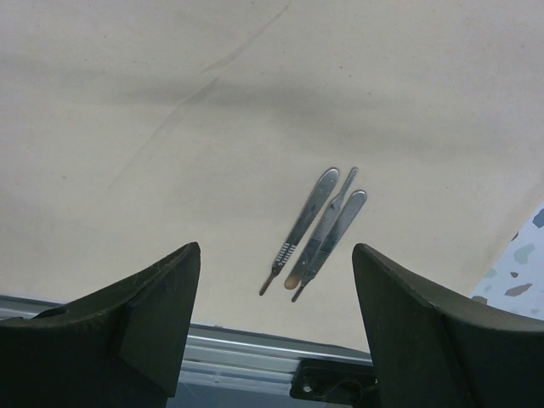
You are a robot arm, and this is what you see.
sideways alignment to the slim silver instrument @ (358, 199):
2in right
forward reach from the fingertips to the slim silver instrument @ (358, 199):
3in
